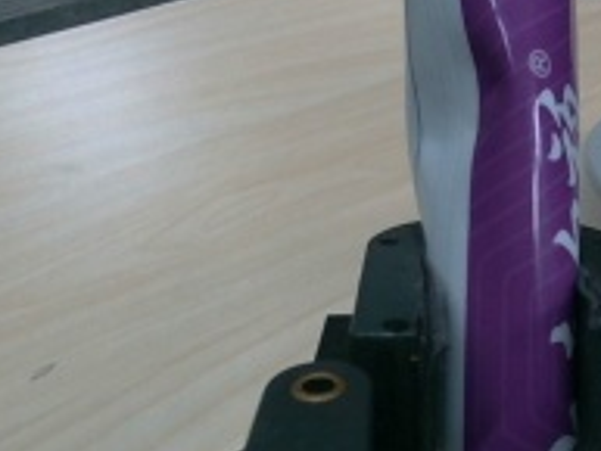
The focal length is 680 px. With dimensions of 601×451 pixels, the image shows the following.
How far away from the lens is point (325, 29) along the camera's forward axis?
39.2 cm

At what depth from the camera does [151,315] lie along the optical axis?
0.28 m

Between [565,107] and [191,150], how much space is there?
26.9cm

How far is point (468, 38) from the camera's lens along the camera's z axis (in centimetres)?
8.4

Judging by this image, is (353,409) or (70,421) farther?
(70,421)

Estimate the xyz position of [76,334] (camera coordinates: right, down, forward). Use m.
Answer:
(-0.083, 0.042, 0.279)

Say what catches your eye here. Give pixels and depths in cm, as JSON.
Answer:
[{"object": "toothpaste tube", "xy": [509, 244], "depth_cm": 8.1}]

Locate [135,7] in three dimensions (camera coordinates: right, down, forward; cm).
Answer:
(-34.3, -46.8, 154.9)

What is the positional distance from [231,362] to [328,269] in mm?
55

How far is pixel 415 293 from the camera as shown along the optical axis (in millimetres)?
83

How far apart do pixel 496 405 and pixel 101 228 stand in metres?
0.26

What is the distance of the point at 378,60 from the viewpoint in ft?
1.22

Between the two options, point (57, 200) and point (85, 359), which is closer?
point (85, 359)

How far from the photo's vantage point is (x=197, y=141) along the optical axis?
34.0 centimetres

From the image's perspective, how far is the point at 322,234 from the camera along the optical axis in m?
0.30

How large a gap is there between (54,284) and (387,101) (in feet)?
0.58

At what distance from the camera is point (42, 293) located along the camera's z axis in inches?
11.50
